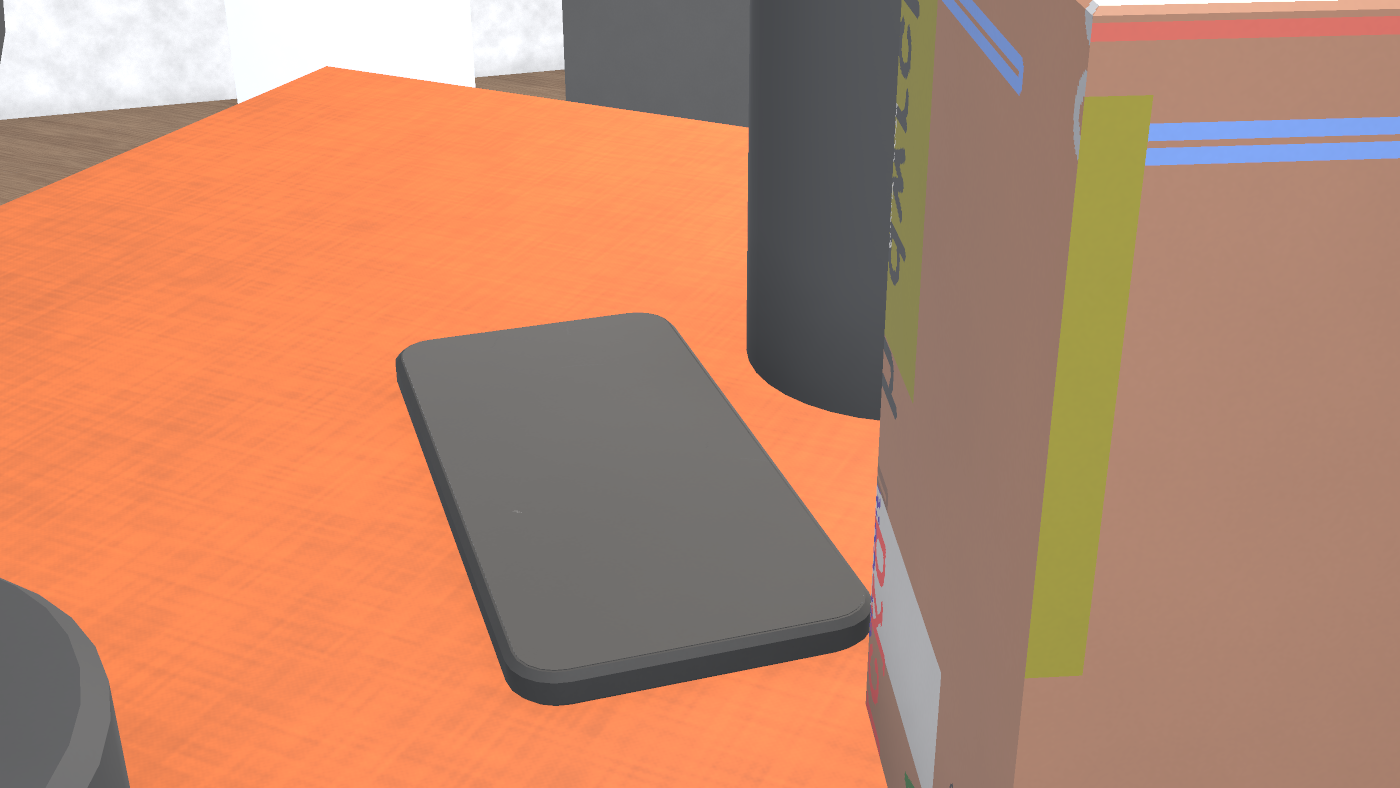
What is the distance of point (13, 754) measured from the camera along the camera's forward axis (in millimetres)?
263

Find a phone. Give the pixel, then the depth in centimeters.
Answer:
[619,511], 37.8 centimeters

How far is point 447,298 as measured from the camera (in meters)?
0.503

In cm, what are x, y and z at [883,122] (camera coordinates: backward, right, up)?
(-39.8, 4.3, 6.4)

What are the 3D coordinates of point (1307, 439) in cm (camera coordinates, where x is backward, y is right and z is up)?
(-19.3, 6.9, -0.5)

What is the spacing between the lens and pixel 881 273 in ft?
1.363

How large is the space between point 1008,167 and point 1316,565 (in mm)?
60

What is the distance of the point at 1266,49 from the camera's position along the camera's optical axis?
0.171 meters

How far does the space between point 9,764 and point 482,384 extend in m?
0.190

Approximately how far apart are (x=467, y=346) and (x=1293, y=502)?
0.951 ft

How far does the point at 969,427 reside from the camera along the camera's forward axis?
0.755 ft

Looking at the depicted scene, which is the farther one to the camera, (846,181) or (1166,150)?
(846,181)

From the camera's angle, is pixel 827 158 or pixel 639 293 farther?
pixel 639 293

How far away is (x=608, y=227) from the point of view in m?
0.553

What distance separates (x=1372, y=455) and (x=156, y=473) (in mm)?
300

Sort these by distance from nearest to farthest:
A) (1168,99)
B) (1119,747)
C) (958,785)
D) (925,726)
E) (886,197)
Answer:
(1168,99) < (1119,747) < (958,785) < (925,726) < (886,197)

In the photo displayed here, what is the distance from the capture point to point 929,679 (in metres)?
0.264

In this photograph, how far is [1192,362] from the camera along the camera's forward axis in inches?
7.37
